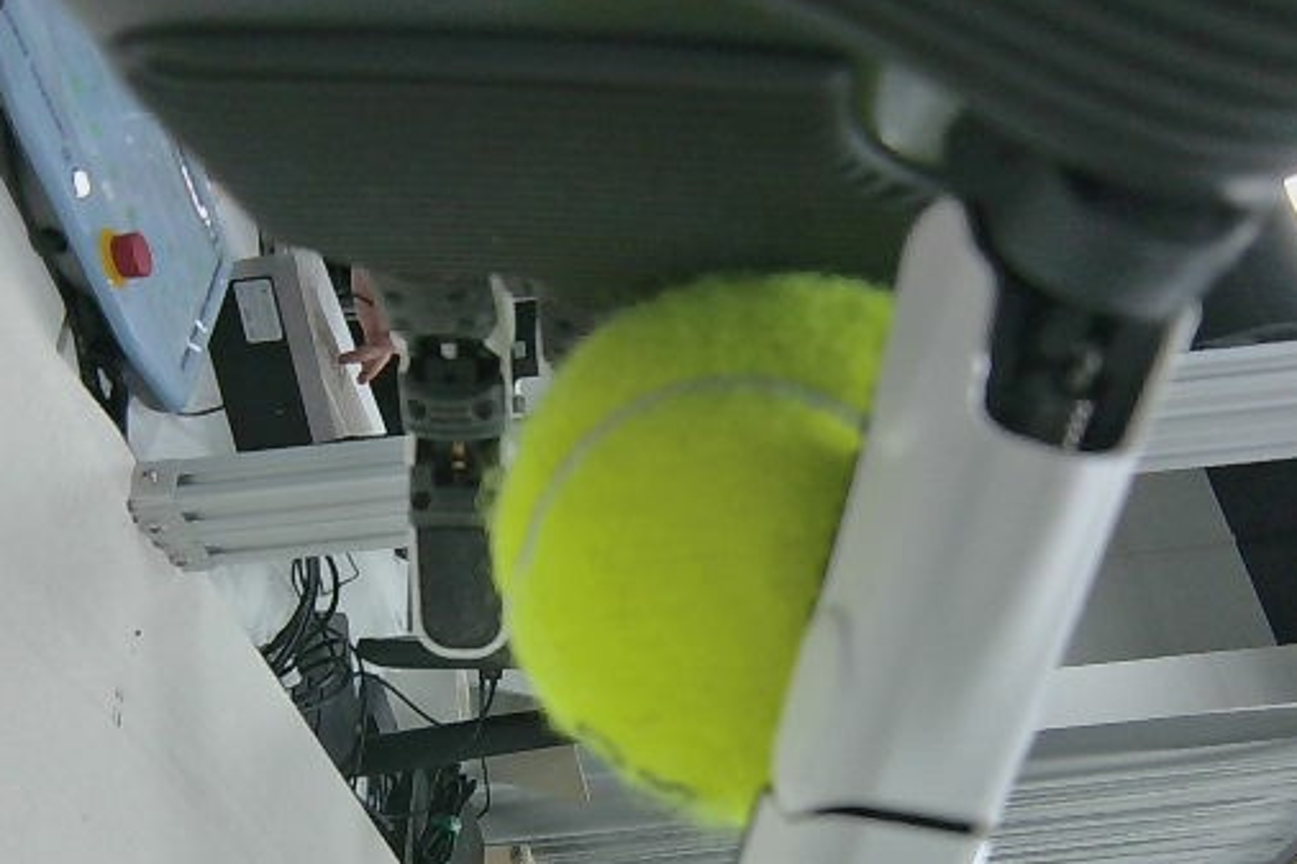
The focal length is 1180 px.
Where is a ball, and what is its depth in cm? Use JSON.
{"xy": [677, 478], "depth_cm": 11.2}
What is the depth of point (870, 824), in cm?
10.1
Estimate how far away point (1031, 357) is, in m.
0.084
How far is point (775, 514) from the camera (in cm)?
11.1
